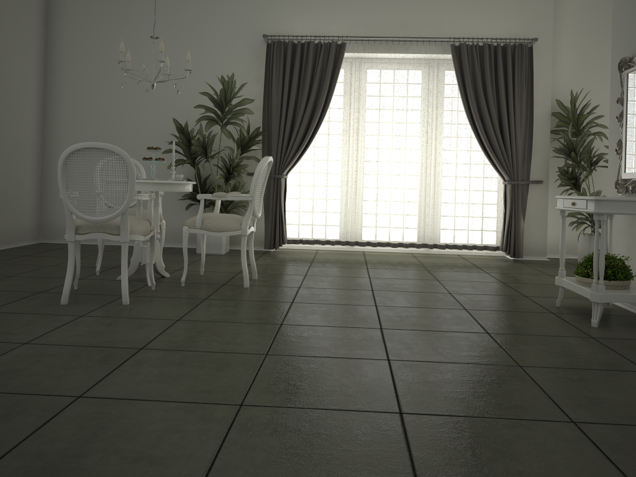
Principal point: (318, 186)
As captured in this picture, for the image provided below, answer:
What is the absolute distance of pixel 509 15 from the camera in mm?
6744

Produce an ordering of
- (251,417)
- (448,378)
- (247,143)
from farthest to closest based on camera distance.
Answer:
(247,143)
(448,378)
(251,417)

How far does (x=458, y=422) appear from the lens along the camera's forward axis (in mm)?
1934

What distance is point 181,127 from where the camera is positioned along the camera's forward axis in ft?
21.3

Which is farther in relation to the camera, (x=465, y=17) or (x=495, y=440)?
(x=465, y=17)

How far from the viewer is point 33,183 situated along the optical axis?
22.6ft

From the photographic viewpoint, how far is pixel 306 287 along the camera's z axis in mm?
4416

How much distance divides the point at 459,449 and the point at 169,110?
237 inches

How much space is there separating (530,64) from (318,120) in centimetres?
262

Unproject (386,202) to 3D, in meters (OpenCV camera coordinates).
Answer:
(0.84, 0.19, 6.76)

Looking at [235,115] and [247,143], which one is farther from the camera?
[247,143]

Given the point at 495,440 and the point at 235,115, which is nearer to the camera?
the point at 495,440

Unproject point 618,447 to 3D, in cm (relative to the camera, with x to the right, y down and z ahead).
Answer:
(97, 84, 177)

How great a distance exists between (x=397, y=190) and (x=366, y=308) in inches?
124

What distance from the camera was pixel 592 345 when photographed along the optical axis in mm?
2963

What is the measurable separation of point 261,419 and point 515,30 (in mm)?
6141

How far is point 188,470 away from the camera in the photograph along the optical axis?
61.3 inches

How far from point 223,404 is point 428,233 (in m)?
5.05

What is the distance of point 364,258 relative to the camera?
6.42 m

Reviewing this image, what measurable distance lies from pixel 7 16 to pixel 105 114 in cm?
152

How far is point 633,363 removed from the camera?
105 inches

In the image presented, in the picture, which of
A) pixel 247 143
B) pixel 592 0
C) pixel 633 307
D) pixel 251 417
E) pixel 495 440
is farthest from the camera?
pixel 592 0

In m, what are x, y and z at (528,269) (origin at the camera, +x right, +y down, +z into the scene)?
(2.23, 0.88, 5.82)
